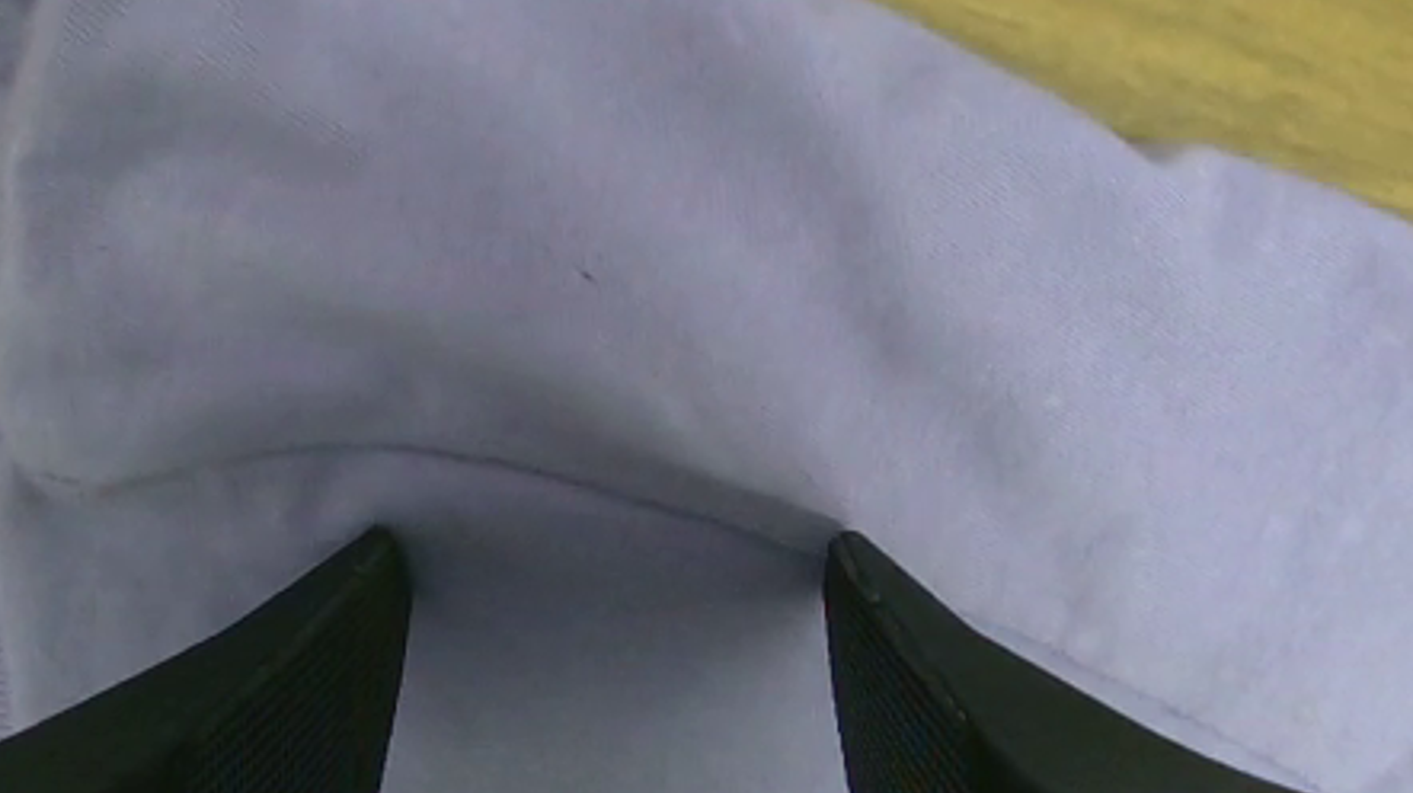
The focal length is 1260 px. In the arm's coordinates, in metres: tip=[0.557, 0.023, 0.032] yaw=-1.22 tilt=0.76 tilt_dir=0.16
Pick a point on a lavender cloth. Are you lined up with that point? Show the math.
Lavender cloth: pixel (314, 161)
Going straight down, the gripper lands at: (602, 551)
Gap right in the picture: about -0.031 m
Gap up in the picture: about 0.046 m
Picture right, in the arm's axes = (cos(yaw), sin(yaw)) = (cos(-1.22), sin(-1.22)) = (0.344, -0.939)
Picture up, in the arm's axes = (-sin(yaw), cos(yaw)) = (0.939, 0.344)
Move = gap right * picture right + gap up * picture up = -0.031 * (0.344, -0.939) + 0.046 * (0.939, 0.344) = (0.033, 0.045) m
Target = tip + move = (0.557, 0.023) + (0.033, 0.045) = (0.590, 0.068) m
Distance to move = sqrt(0.033^2 + 0.045^2) = 0.056 m
Lined up (within 0.02 m)? 0.056 >= 0.02, so no
